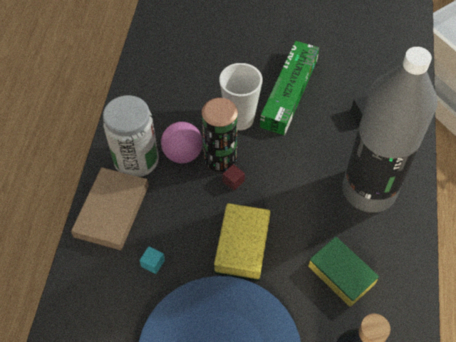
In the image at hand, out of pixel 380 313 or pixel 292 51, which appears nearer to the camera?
pixel 380 313

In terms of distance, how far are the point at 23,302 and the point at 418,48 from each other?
1.287 m

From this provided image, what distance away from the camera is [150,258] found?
0.934m

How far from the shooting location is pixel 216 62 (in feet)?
3.840

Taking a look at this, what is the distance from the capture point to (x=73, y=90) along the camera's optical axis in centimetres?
205.9

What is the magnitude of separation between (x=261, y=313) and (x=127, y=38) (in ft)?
1.934

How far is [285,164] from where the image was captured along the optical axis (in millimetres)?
1051

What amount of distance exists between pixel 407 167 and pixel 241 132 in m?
0.299

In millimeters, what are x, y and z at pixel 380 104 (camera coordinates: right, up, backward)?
(194, 85, -813)

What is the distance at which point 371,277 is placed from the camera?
3.006 feet

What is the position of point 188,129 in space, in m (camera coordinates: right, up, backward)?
(-0.063, 0.066, -1.011)

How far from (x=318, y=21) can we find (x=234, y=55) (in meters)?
0.186

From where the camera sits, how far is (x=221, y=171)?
1037 mm

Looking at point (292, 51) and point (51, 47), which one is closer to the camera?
point (292, 51)

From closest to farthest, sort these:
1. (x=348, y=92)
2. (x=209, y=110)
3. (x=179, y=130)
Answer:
(x=209, y=110)
(x=179, y=130)
(x=348, y=92)

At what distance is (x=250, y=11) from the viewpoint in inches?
48.86

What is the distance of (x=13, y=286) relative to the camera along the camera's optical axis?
1701 mm
